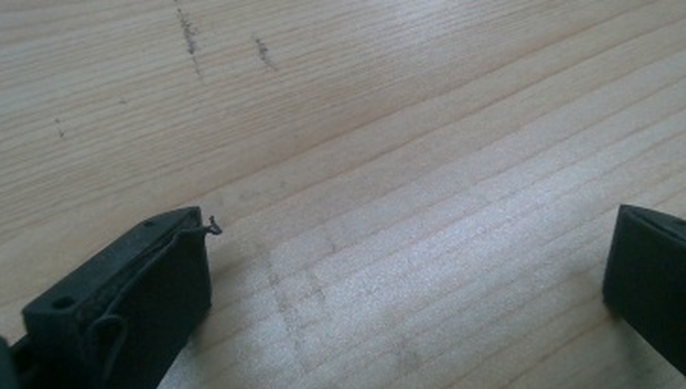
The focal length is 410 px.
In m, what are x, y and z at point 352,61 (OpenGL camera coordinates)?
(0.003, 0.043, -0.131)

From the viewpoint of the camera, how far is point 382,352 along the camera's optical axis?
3.64 inches

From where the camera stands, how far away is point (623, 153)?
113mm

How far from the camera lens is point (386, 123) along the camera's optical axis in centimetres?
12.0

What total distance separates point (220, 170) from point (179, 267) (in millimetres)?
44

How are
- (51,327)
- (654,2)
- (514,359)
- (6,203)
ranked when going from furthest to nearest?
1. (654,2)
2. (6,203)
3. (514,359)
4. (51,327)

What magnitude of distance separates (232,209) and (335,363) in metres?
0.048

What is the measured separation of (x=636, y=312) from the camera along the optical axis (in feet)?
0.245

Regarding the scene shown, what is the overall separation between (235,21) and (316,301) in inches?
3.94

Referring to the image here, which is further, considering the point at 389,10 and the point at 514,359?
the point at 389,10

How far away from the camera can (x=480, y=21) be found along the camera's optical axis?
13.7cm

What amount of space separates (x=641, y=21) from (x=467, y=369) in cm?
13.3

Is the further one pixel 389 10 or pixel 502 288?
pixel 389 10

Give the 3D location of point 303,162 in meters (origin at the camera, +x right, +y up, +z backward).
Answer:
(-0.011, 0.009, -0.116)

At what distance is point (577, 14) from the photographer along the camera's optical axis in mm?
138

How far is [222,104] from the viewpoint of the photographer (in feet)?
0.414

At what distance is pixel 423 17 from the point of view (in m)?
0.139

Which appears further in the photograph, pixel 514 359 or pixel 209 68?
pixel 209 68

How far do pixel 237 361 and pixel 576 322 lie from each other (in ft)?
0.261

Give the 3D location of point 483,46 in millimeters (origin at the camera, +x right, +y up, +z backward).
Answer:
(46, 49, -132)

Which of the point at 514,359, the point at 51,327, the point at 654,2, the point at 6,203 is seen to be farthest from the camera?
the point at 654,2

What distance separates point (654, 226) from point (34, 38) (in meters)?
0.185

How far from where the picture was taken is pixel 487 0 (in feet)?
0.465
